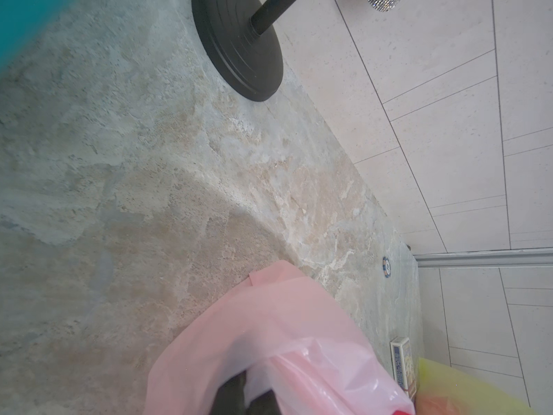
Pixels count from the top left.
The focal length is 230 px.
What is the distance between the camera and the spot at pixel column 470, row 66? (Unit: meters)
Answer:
0.325 m
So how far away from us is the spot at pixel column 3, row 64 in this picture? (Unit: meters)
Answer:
0.094 m
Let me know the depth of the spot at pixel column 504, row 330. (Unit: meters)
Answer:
0.603 m
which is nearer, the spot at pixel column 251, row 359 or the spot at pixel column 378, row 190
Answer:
The spot at pixel column 251, row 359
